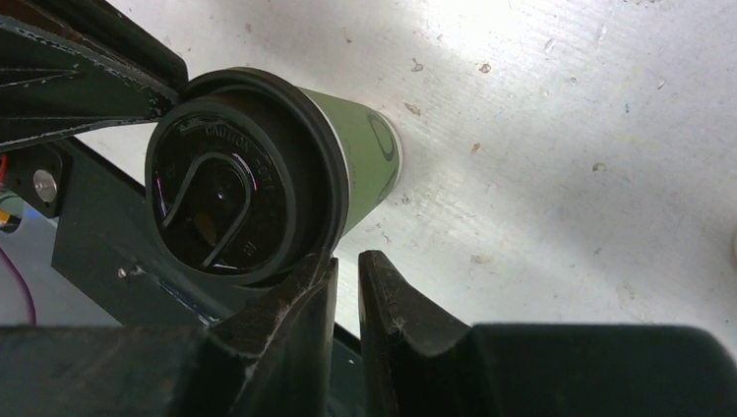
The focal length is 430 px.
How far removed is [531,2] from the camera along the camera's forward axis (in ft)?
0.703

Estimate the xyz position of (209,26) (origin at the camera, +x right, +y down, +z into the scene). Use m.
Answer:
(-0.108, -0.124, 0.284)

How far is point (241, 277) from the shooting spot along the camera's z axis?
0.516 ft

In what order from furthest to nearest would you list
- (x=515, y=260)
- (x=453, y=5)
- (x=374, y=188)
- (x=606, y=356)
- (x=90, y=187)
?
1. (x=90, y=187)
2. (x=515, y=260)
3. (x=453, y=5)
4. (x=374, y=188)
5. (x=606, y=356)

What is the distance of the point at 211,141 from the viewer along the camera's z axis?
147mm

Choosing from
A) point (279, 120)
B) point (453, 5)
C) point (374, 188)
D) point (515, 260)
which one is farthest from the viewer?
point (515, 260)

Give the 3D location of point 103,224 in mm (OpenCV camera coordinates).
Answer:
(-235, 14, 369)

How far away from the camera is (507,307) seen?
10.16 inches

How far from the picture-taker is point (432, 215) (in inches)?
10.27

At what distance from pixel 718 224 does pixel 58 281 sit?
0.524 meters

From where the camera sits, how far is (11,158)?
0.381m

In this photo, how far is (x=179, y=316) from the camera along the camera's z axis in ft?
1.178

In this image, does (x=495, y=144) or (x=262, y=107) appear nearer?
(x=262, y=107)

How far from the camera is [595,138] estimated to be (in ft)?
0.721

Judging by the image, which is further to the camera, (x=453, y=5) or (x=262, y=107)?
(x=453, y=5)

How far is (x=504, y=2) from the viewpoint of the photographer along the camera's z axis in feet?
0.718

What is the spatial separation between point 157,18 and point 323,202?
24.0 centimetres

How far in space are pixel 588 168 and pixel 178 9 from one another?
0.922 feet

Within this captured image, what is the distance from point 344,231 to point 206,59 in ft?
0.641

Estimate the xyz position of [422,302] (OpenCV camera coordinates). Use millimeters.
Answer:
(12, 20, 94)

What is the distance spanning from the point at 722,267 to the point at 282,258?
0.215 meters

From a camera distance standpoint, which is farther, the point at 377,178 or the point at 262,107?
the point at 377,178

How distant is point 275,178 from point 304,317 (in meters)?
0.067
